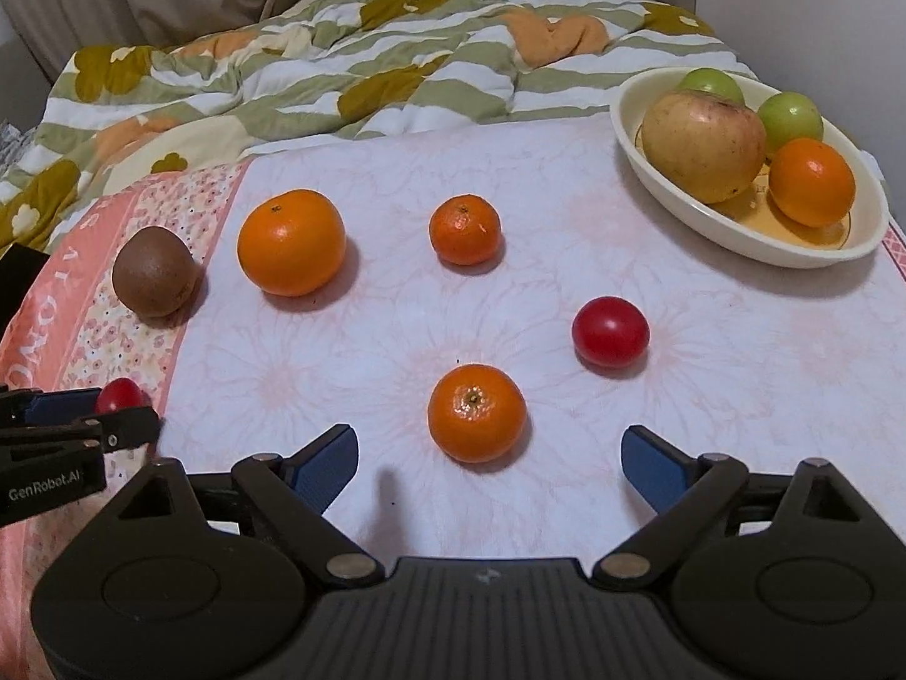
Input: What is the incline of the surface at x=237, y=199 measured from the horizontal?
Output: ~0°
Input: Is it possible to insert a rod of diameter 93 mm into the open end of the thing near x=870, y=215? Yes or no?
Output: yes
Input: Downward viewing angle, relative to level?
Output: ~58°
